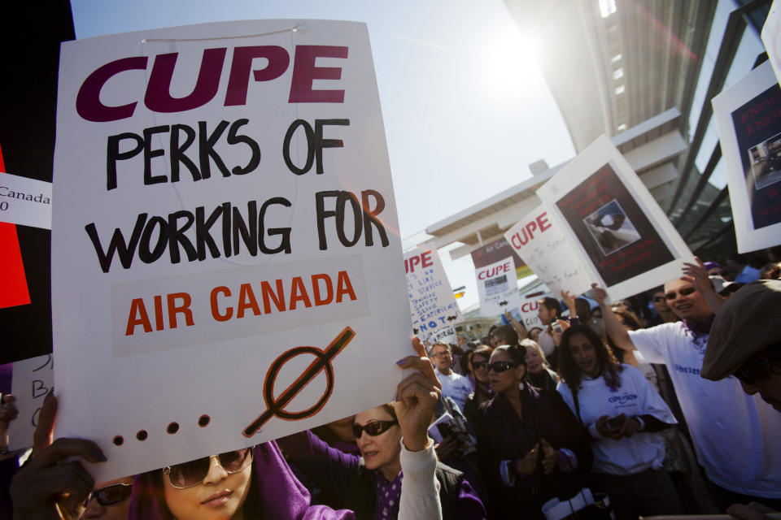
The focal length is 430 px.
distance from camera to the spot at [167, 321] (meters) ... 0.64
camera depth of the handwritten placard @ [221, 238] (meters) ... 0.68
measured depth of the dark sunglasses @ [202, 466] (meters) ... 0.76
